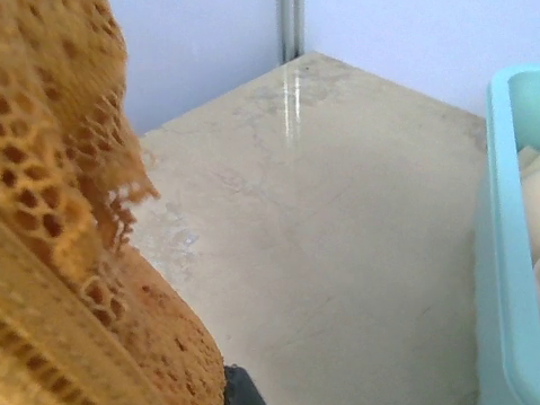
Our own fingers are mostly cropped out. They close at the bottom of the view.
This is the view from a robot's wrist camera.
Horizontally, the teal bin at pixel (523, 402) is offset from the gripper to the right.
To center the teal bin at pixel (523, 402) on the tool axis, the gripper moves 13 centimetres right and 6 centimetres down.
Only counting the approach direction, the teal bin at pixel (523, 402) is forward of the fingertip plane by 6 centimetres.
